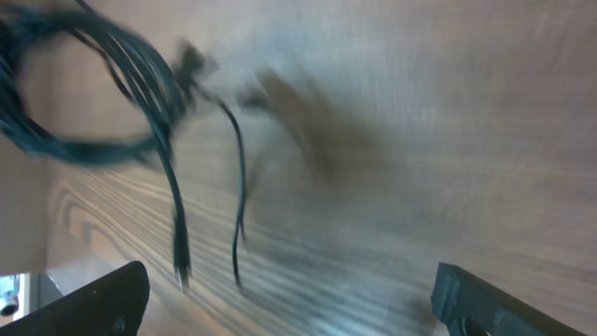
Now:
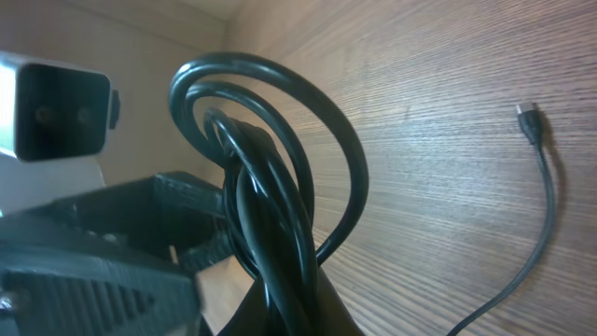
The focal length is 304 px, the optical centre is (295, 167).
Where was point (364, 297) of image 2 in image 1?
[226, 243]
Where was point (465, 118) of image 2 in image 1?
[311, 33]
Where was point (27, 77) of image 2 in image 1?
out of view
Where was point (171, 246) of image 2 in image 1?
out of view
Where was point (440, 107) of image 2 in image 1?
[288, 24]
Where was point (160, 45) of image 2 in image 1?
out of view
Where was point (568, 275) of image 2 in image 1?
[395, 182]
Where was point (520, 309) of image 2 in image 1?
[359, 223]
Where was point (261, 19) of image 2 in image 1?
out of view
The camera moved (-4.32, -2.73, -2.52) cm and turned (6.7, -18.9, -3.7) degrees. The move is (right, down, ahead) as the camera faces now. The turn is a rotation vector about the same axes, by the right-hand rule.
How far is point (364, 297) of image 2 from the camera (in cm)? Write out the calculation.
Match in image 1: (226, 243)
Lens distortion: small
Corrected for the turn = (226, 243) rotated by (-6.7, 18.9, 3.7) degrees = (321, 279)
Shift in x = 321 - 364 = -43 px
Pixels from centre = 321 - 295 = 26 px
Depth = (focal length * move right - pixels from centre * move ahead) / shift = (304 * (-4.32) - 26 * (-2.52)) / (-43) = (-1313.28 - (-65.52)) / (-43) = -1247.76 / (-43) = 29.0 cm
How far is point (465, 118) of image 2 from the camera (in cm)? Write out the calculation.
Match in image 1: (311, 33)
Lens distortion: small
Corrected for the turn = (311, 33) rotated by (-6.7, 18.9, 3.7) degrees = (422, 70)
Shift in y = 70 - 118 = -48 px
Pixels from centre = 70 - 167 = -97 px
Depth = (focal length * move down - pixels from centre * move ahead) / shift = (304 * (-2.73) - (-97) * (-2.52)) / (-48) = (-829.92 - 244.44) / (-48) = -1074.36 / (-48) = 22.4 cm
